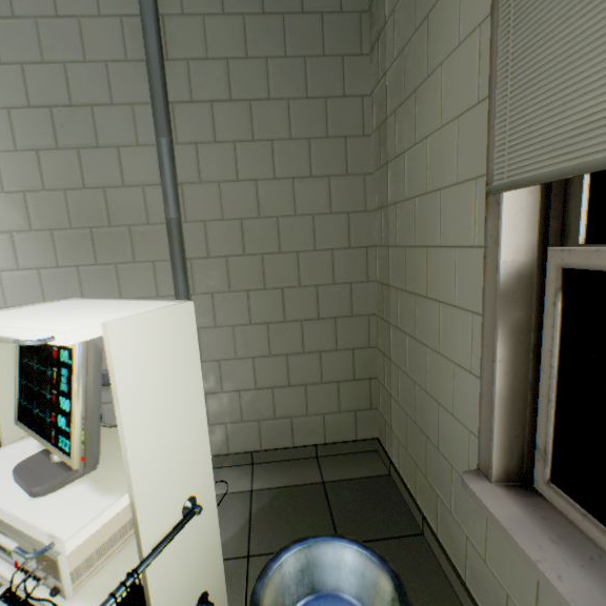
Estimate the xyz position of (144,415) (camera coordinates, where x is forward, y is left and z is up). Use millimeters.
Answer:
(822, 392, -276)

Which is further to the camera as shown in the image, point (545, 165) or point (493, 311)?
point (493, 311)

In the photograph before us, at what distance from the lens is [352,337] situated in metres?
2.54

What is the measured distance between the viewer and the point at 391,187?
6.65ft

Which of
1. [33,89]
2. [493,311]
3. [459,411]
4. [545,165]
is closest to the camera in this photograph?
[545,165]

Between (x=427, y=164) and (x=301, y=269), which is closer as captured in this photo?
(x=427, y=164)

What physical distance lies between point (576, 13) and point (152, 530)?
1.60m

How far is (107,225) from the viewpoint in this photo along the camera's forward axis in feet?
7.24

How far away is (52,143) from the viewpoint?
2082 mm

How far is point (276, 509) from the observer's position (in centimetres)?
215

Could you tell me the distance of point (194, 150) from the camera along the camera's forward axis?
2190mm

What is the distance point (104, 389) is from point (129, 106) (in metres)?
1.93

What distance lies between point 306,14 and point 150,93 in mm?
1112

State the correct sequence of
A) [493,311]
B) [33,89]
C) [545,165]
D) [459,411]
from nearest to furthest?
1. [545,165]
2. [493,311]
3. [459,411]
4. [33,89]

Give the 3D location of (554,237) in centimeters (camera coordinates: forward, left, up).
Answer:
(111, -81, 21)

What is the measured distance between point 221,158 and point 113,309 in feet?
5.36

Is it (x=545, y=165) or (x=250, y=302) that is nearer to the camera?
(x=545, y=165)

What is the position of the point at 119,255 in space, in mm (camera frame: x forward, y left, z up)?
(2245, 1251, 328)

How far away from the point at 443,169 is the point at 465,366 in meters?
0.84

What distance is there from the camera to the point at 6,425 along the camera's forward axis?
1028 mm

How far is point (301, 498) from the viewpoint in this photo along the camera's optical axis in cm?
224

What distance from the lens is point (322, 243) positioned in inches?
94.3

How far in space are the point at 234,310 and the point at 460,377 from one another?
1.52m
